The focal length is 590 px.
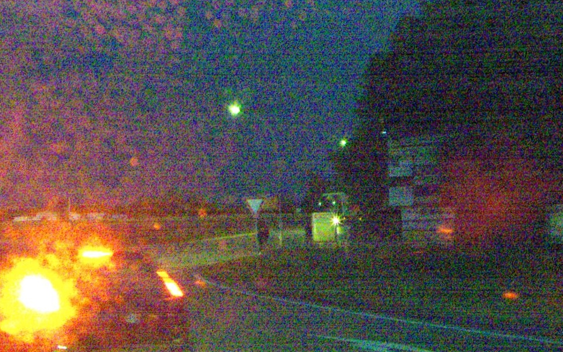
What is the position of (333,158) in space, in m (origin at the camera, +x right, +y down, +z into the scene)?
(2.66, -0.83, 29.95)

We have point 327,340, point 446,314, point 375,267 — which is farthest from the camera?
point 375,267

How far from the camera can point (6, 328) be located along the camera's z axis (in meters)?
3.86

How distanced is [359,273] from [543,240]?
24.1ft

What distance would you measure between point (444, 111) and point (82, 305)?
23.6m

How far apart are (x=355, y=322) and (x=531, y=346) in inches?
123

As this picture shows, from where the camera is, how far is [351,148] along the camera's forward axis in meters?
30.3

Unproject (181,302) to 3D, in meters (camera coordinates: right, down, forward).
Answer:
(-0.79, 0.97, 4.72)

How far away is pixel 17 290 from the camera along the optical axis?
4.05m

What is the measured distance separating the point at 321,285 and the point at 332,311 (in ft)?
11.9

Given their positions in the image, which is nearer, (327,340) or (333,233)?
(327,340)

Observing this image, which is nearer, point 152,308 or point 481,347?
point 152,308

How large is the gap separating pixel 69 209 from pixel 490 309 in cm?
3755

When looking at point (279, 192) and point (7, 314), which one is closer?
point (7, 314)

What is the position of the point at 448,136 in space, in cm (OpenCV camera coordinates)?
(739, -168, 2615)

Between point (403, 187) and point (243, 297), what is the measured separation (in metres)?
14.7

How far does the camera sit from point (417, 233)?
26744mm

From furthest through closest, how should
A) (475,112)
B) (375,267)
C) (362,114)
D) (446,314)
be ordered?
(362,114) > (475,112) > (375,267) > (446,314)

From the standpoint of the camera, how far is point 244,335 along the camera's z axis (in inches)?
354

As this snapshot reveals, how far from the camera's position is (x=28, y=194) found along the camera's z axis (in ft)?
54.4

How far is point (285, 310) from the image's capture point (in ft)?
38.9

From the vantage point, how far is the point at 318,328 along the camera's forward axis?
9579 mm

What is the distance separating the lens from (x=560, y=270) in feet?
63.5
